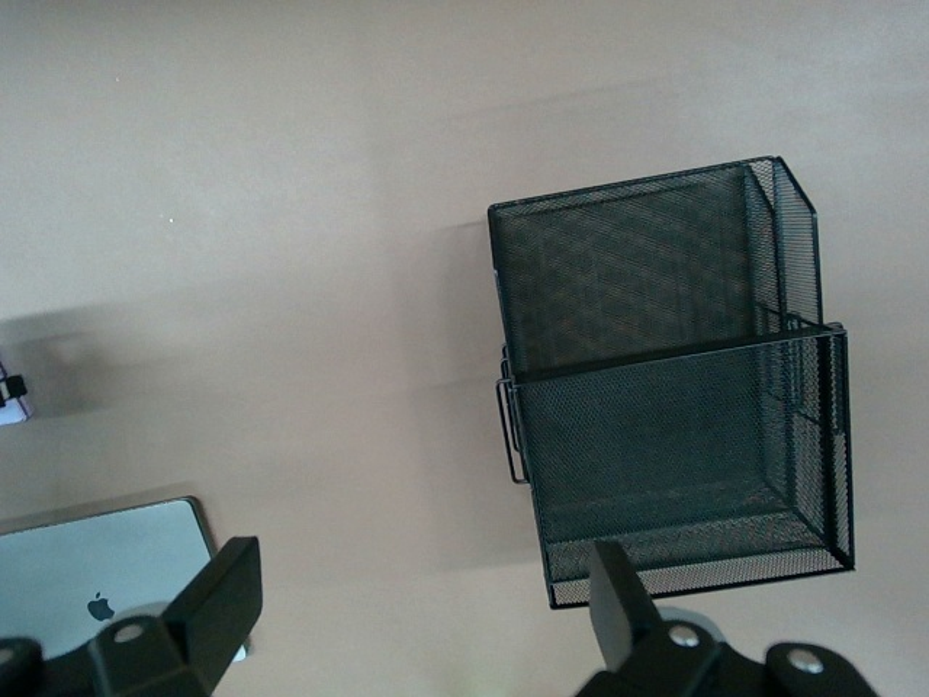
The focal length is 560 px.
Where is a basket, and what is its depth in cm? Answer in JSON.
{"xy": [668, 394], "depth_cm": 57.5}
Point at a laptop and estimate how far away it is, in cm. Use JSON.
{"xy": [103, 574], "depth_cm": 63.8}
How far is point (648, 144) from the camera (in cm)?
52.7
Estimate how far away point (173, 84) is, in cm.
53.2
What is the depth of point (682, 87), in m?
0.52
